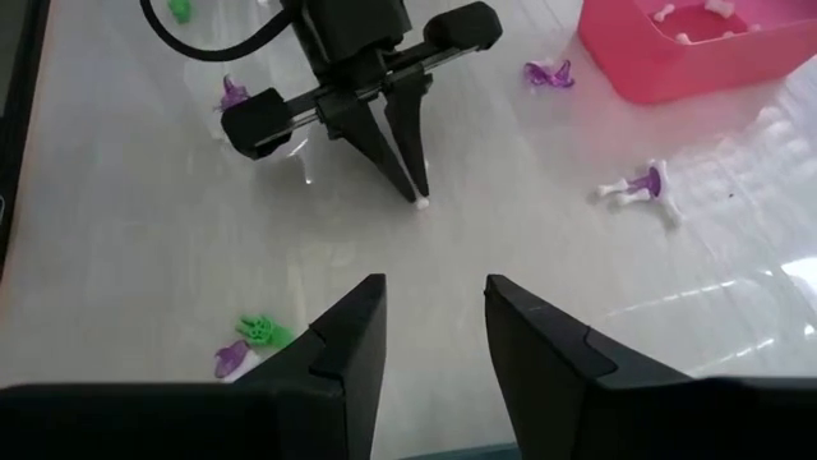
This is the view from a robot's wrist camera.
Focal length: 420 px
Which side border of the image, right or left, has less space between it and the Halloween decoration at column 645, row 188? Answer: Right.
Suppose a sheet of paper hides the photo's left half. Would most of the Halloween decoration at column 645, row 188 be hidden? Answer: No.
